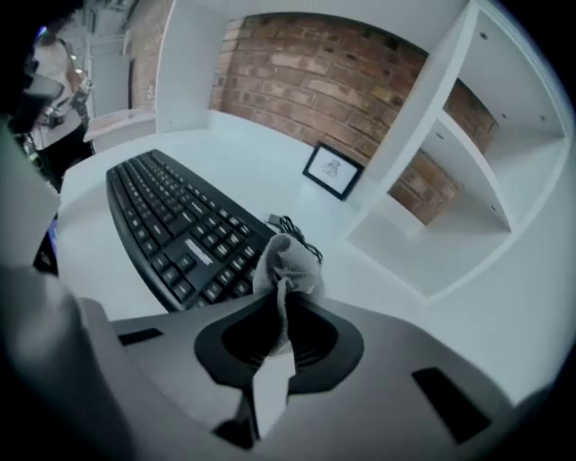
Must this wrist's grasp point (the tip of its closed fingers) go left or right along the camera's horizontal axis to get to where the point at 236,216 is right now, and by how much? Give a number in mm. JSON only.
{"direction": "left", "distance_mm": 63}

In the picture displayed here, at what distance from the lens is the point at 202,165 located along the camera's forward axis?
0.286 m

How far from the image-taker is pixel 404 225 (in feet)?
1.213

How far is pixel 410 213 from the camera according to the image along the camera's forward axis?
345 mm

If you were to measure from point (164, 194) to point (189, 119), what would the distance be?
527 mm

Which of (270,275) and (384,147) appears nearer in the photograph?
(270,275)

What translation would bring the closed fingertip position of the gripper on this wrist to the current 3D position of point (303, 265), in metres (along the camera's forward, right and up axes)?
(0.001, 0.021, 0.022)

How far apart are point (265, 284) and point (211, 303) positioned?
64 millimetres

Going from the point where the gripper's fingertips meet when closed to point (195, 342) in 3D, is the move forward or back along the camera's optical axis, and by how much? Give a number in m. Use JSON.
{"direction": "back", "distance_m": 0.066}

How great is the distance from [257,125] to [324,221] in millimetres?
418

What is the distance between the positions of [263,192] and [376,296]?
298mm

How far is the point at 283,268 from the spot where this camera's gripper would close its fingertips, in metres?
0.021

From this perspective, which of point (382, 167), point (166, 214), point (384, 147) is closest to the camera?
point (166, 214)

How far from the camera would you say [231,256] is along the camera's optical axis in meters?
0.150

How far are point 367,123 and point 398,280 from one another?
448 mm

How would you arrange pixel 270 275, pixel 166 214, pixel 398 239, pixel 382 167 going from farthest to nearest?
pixel 398 239, pixel 382 167, pixel 166 214, pixel 270 275

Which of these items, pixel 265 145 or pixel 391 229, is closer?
pixel 391 229

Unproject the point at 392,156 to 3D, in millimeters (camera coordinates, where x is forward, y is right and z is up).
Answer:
(163, 163, 108)

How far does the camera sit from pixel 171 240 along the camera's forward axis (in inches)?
5.30

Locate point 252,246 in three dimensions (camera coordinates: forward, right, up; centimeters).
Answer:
(16.6, -4.1, -2.4)

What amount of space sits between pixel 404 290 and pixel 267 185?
38.6cm

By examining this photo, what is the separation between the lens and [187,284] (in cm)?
11.5

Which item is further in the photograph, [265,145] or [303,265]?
[265,145]

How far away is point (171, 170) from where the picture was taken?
0.205 metres

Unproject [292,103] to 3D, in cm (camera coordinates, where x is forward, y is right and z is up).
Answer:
(38.9, 2.3, 44.2)

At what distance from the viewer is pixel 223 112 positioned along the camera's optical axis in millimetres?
510

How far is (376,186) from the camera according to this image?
0.180m
